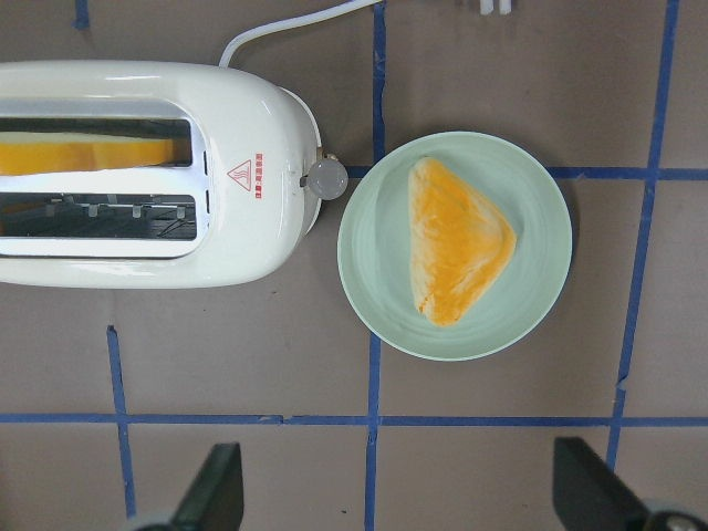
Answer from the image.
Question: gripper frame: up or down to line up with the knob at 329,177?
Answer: It's up.

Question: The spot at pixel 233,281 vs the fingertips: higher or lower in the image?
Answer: In the image, the spot at pixel 233,281 appears higher than the fingertips.

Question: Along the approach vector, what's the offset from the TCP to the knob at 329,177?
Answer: 6.2 inches.

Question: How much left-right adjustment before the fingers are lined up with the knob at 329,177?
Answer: Estimate: 1.1 inches left.

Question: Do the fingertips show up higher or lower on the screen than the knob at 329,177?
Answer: The fingertips are lower in the frame.

